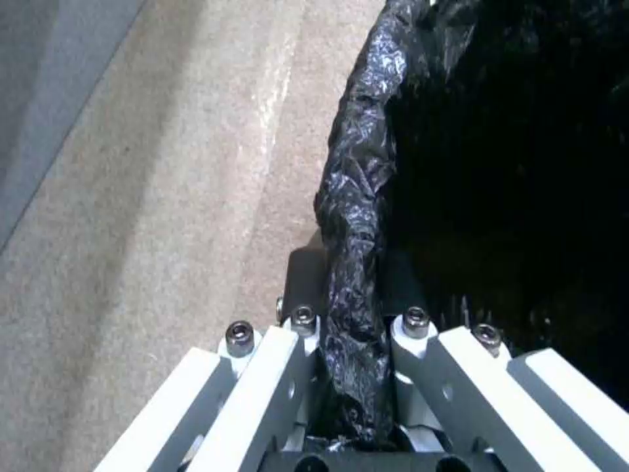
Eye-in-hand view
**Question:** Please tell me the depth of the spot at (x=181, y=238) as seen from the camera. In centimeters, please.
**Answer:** 37.0 cm

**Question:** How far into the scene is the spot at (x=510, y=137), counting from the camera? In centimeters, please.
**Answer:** 19.4 cm

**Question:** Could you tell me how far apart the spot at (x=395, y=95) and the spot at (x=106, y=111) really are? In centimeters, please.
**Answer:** 42.6 cm

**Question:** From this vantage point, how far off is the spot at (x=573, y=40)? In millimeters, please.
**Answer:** 159 mm

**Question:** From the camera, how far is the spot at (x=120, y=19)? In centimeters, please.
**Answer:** 43.8 cm

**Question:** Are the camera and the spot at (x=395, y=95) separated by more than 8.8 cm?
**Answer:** yes

